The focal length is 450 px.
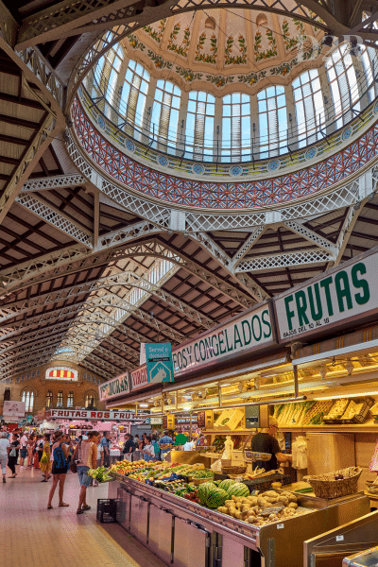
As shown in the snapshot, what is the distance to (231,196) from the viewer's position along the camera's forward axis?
56.4 feet

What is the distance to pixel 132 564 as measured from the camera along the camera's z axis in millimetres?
5695

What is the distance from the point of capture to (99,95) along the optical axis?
15.2 m

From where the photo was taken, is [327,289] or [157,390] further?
[157,390]

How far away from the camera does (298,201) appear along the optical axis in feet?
51.9

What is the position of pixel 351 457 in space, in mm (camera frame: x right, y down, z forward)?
(2031, 2185, 5613)

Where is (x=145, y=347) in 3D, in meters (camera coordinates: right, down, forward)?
(-0.84, 1.21, 8.52)

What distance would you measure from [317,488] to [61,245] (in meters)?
13.1

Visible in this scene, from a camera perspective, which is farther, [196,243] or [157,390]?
[196,243]

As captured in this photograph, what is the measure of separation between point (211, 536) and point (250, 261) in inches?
537

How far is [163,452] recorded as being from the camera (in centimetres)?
1764

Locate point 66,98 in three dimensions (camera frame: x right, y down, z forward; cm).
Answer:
(-222, -335, 812)

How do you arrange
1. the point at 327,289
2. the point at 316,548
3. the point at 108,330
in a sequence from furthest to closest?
the point at 108,330 → the point at 327,289 → the point at 316,548

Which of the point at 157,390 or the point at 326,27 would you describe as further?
the point at 157,390

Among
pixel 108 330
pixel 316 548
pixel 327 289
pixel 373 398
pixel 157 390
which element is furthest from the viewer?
pixel 108 330

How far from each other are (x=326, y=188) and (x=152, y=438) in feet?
50.4

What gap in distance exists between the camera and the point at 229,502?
4645mm

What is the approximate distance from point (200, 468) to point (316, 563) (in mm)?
4662

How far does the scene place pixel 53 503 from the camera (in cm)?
1028

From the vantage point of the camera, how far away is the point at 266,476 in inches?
221

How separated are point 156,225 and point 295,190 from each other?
5.22 metres

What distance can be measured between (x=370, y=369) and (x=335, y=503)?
133 cm

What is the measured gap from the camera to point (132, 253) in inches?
671
